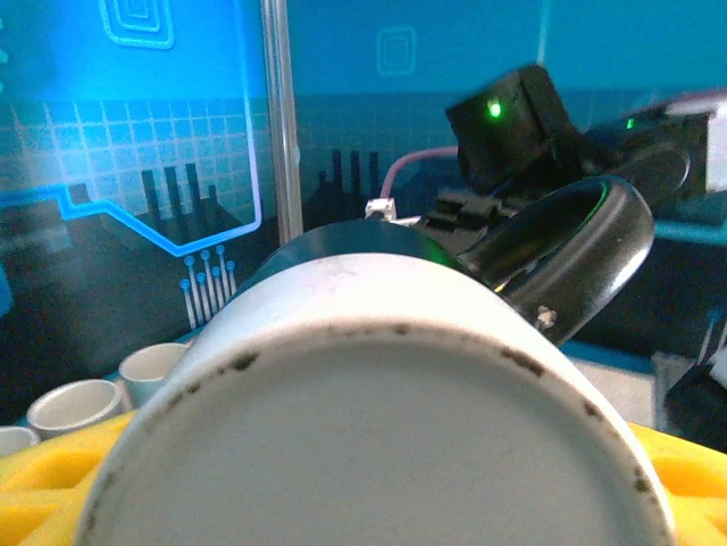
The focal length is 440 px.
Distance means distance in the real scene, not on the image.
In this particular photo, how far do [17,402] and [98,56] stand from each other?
1.619ft

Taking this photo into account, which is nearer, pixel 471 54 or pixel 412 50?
pixel 471 54

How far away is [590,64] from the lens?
63.1 centimetres

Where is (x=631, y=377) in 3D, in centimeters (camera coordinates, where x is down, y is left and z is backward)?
(15.6, -39.9, -65.4)

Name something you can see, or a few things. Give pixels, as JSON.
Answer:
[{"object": "black handle", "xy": [574, 256]}]

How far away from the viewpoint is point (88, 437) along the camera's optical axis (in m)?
0.071

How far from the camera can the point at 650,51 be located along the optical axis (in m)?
0.592

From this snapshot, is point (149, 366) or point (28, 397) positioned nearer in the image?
point (149, 366)

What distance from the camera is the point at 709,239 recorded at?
605 millimetres

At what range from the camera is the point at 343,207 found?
3.060 ft

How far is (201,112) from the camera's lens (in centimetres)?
77.5

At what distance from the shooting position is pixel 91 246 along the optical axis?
65.3 cm

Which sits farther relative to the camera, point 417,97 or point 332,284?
point 417,97

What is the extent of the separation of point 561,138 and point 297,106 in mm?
714

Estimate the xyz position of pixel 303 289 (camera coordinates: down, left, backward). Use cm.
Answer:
(0.3, 0.9, -6.5)

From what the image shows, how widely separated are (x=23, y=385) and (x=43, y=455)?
0.693 metres

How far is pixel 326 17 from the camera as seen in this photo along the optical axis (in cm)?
81.3

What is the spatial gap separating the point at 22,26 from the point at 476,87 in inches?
24.83
